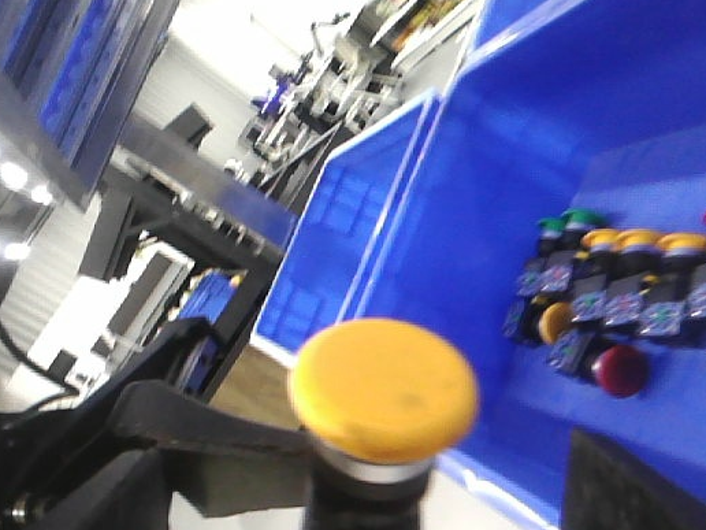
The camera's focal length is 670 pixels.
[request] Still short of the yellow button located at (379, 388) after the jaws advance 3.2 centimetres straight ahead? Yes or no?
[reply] No
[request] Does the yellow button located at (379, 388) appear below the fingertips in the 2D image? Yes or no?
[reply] No
